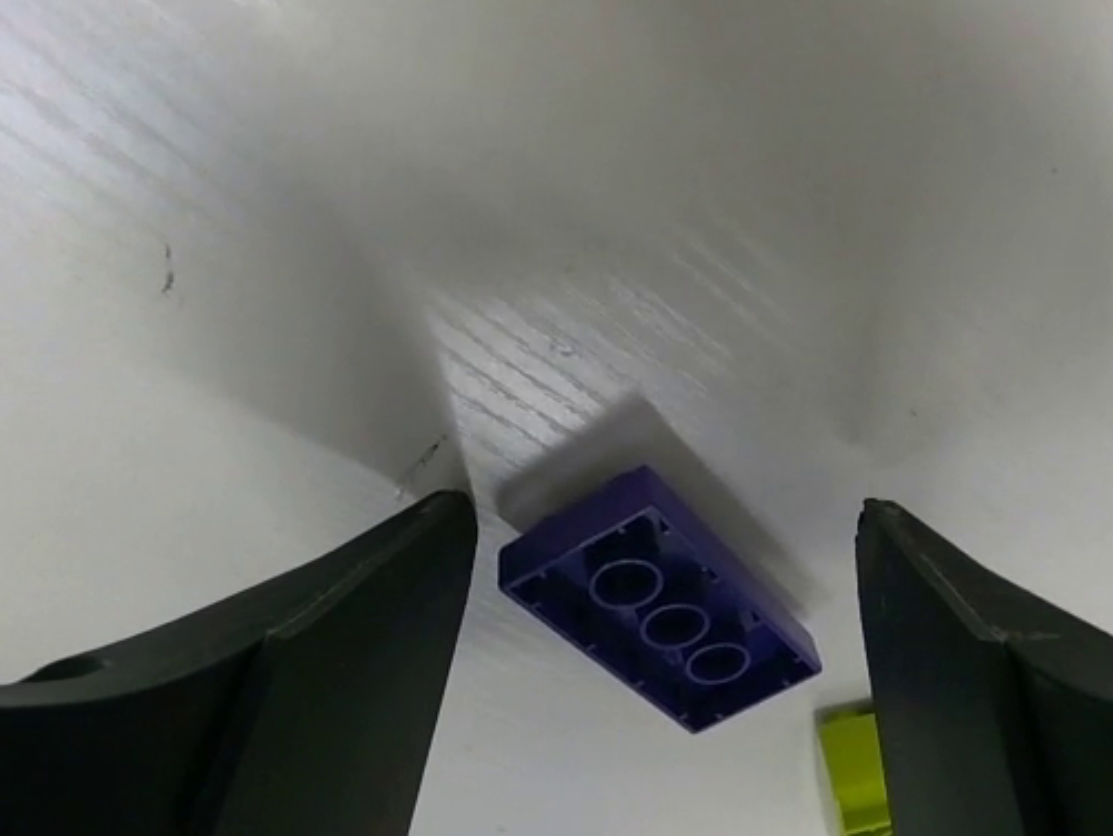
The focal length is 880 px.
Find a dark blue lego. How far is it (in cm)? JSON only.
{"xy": [627, 574], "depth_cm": 15.3}
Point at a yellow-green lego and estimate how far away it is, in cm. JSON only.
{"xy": [845, 732], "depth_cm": 20.5}
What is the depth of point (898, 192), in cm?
12.6
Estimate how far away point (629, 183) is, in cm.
11.9
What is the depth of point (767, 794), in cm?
23.1
